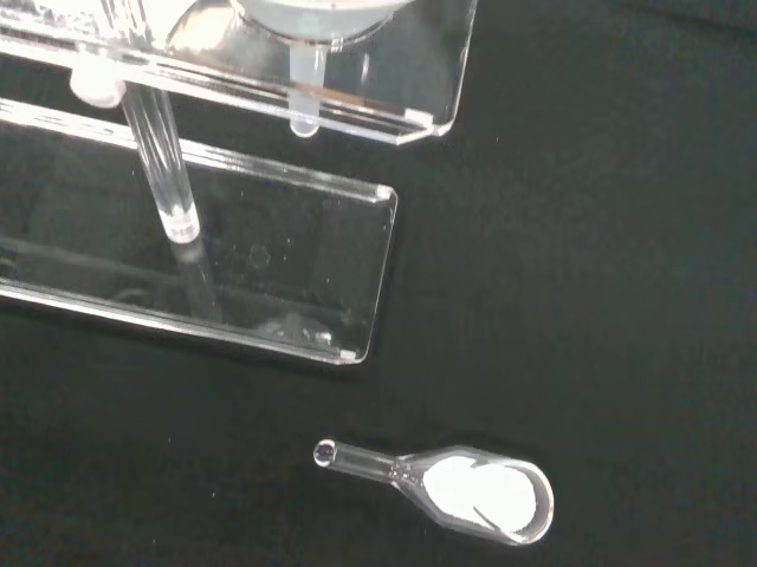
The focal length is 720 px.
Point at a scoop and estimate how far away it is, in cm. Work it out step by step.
Pixel: (480, 491)
Edge pixels: (313, 452), (554, 512)
Span in the image = sqrt((554 - 313)^2 + (512 - 452)^2) = 248 px
True span: about 10.9 cm
Distance = focal length * true span / span in the image = 720 * 10.9 / 248 = 31.6 cm
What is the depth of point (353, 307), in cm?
35.2
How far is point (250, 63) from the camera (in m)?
0.180
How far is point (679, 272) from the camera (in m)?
0.385
